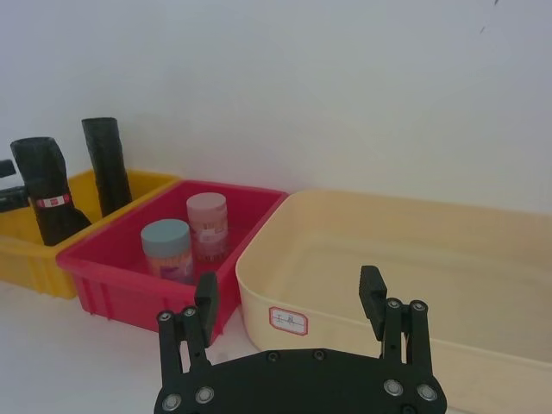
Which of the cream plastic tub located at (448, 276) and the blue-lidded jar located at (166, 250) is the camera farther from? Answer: the cream plastic tub
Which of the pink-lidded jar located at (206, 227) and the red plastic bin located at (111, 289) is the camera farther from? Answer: the pink-lidded jar
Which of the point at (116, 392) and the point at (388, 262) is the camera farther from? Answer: the point at (388, 262)
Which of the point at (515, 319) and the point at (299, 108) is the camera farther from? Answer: the point at (299, 108)
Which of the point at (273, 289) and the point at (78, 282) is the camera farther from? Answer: the point at (273, 289)
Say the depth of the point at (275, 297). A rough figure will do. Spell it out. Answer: three hundred ninety-one millimetres
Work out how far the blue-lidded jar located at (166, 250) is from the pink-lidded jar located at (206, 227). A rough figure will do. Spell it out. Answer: eighty-six millimetres
